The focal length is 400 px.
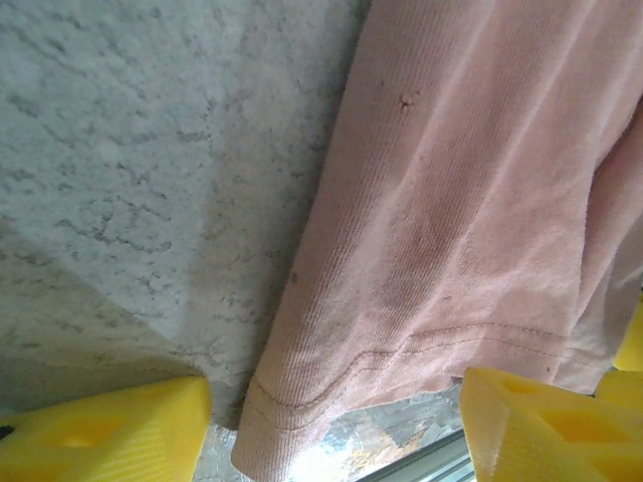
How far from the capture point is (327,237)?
7.5 cm

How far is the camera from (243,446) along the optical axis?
95 mm

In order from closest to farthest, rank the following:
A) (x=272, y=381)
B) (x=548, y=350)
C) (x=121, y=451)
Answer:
(x=121, y=451) → (x=272, y=381) → (x=548, y=350)

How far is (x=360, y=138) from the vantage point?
0.069 metres

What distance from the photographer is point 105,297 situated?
0.065 metres

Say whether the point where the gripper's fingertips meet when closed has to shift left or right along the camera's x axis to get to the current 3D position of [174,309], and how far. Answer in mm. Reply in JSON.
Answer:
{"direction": "left", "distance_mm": 30}

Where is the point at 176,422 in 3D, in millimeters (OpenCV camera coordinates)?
(-30, 36, 77)

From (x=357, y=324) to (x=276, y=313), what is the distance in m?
0.019

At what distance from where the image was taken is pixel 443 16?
0.197 feet

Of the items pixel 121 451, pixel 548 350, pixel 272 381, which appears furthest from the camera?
pixel 548 350

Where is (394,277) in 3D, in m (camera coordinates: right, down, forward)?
(0.016, 0.009, 0.094)

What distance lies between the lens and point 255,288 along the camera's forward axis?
3.25 inches

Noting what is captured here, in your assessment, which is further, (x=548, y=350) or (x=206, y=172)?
(x=548, y=350)

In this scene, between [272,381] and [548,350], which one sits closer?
[272,381]

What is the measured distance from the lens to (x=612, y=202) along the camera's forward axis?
0.141 metres

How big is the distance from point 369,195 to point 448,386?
0.374 feet

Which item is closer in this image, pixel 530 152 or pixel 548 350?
pixel 530 152

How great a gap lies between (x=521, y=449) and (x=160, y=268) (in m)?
0.068

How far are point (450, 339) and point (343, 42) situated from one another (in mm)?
96

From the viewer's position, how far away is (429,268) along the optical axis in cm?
9.5

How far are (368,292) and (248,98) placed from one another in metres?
0.050

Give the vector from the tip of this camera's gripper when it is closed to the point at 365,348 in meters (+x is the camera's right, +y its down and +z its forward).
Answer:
(0.009, -0.007, 0.010)

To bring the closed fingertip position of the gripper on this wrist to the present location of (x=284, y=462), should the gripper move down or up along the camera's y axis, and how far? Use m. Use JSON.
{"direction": "down", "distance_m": 0.019}

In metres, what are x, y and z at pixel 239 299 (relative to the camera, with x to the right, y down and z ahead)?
(-0.018, 0.012, 0.082)

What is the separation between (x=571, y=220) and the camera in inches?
4.50

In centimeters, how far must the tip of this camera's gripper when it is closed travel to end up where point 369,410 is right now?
5.8

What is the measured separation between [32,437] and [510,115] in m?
0.106
